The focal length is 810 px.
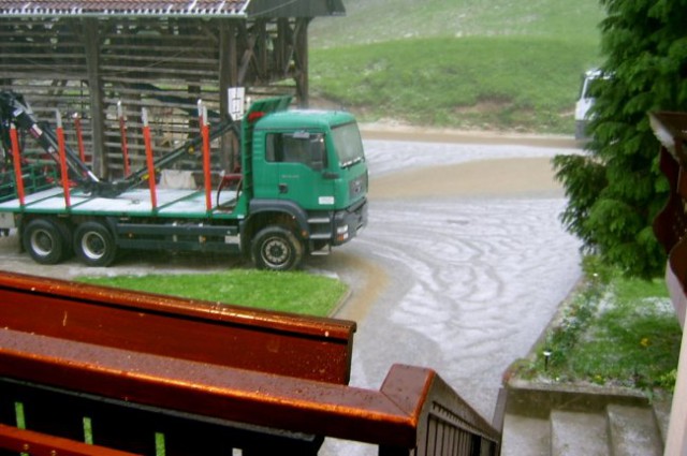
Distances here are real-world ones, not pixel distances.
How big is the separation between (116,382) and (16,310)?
91 cm

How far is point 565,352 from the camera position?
26.8 ft

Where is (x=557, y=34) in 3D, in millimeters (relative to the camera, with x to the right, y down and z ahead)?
(10195, -9198, 38656)

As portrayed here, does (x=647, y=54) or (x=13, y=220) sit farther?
(x=13, y=220)

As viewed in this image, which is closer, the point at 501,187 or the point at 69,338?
the point at 69,338

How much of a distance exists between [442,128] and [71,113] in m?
16.5

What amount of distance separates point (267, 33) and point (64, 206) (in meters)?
6.96

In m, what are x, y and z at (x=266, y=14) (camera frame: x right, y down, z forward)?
(-1.45, -4.04, 15.35)

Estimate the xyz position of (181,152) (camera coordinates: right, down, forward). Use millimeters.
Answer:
(-2700, -1256, 13570)

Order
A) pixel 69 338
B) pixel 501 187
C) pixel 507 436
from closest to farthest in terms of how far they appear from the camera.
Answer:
pixel 69 338 → pixel 507 436 → pixel 501 187

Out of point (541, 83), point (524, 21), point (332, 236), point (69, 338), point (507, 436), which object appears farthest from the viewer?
point (524, 21)

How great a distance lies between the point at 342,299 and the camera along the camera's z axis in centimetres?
1102

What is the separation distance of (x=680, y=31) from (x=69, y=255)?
9.63m

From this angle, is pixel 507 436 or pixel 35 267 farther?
pixel 35 267

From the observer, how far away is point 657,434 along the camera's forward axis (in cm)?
634

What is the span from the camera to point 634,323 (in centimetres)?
907

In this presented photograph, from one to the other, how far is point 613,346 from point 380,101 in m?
25.2

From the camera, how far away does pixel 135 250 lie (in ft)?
44.3

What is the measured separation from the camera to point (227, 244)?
12.2 metres

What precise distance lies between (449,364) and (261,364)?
730 cm

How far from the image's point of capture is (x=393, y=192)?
19.0m

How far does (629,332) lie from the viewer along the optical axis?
8.71 metres

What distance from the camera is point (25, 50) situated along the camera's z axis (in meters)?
17.2
